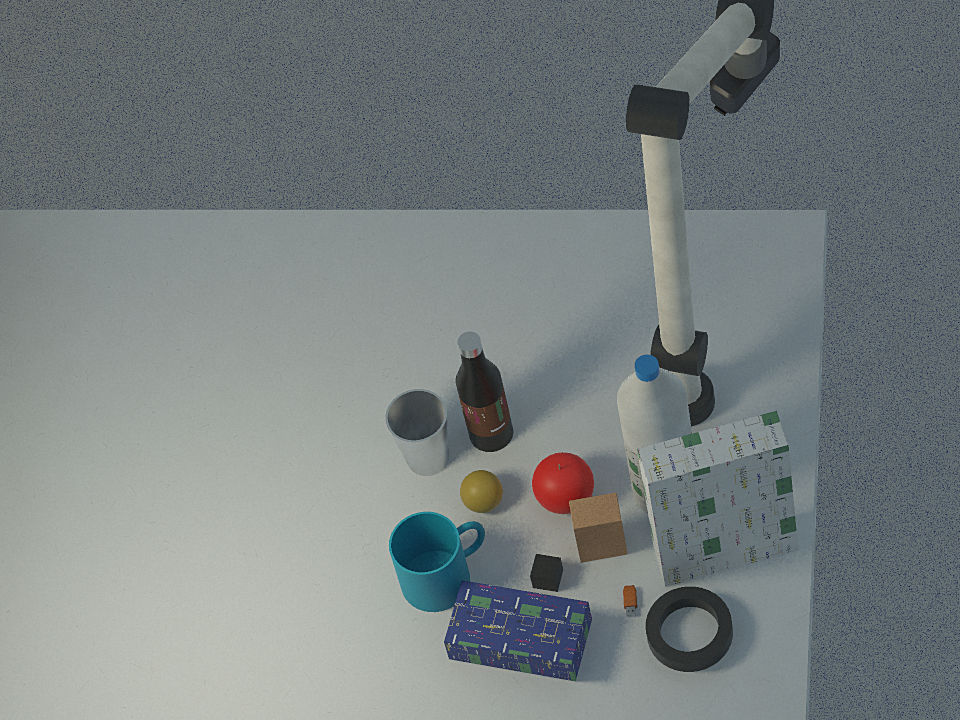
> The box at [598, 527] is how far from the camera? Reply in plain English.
From the viewpoint of this photo, the box at [598, 527] is 4.19 meters away.
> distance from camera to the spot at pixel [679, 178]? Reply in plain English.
The depth at the spot at pixel [679, 178] is 3.96 meters.
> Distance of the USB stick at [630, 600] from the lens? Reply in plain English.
The image puts the USB stick at [630, 600] at a depth of 4.21 meters.
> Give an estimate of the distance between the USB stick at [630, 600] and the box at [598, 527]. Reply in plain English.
In the real scene, the USB stick at [630, 600] and the box at [598, 527] are separated by 0.11 meters, point to point.
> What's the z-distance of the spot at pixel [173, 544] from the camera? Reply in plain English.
The range from the camera to the spot at pixel [173, 544] is 4.35 meters.
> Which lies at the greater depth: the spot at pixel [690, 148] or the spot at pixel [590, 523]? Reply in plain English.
Out of the spot at pixel [690, 148] and the spot at pixel [590, 523], the one further from the camera is the spot at pixel [690, 148].
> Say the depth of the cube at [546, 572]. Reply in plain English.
The cube at [546, 572] appears at a camera distance of 4.22 meters.
